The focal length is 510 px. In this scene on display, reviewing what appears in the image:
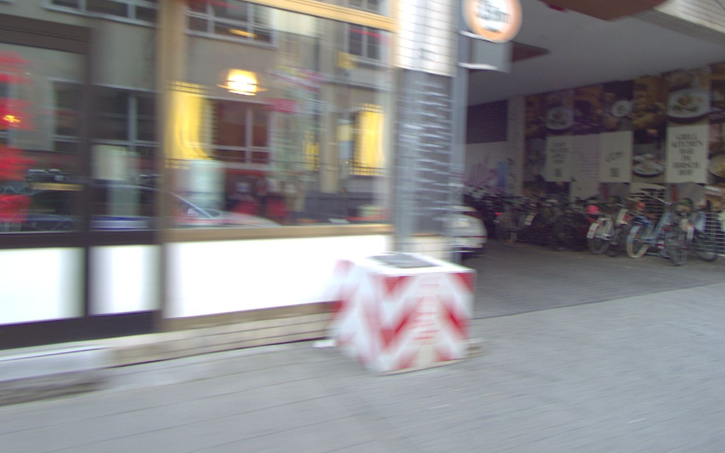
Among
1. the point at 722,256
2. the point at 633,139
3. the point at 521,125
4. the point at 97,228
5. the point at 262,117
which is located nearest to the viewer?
the point at 97,228

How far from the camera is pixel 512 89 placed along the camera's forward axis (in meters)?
14.6

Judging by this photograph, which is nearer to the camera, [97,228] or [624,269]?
[97,228]

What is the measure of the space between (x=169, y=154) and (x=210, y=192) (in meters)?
0.45

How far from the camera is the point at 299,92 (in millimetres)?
4436

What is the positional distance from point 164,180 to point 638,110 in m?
11.6

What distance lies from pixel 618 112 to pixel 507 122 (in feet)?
10.9

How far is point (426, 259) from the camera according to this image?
4338 mm

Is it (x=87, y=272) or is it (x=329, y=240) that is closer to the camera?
(x=87, y=272)

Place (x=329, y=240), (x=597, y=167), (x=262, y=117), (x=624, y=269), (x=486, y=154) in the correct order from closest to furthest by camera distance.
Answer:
(x=329, y=240) < (x=262, y=117) < (x=624, y=269) < (x=597, y=167) < (x=486, y=154)

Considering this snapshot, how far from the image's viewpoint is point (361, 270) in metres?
4.13

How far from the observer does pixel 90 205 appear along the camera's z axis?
361 cm

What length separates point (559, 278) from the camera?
756 cm

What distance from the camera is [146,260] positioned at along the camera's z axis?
385 cm

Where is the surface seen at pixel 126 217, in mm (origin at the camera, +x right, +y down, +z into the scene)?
(-1917, -75, 4171)

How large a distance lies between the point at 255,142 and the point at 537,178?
950 cm

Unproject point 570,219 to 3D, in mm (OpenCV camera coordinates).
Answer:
(4569, -162, 11225)

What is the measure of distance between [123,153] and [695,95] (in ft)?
37.3

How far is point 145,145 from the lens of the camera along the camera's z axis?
14.2 feet

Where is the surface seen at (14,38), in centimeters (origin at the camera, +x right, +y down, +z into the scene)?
(-228, -119, 332)

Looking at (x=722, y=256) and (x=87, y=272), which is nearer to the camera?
(x=87, y=272)

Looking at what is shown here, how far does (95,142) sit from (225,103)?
509 cm

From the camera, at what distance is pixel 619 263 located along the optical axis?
29.8 ft
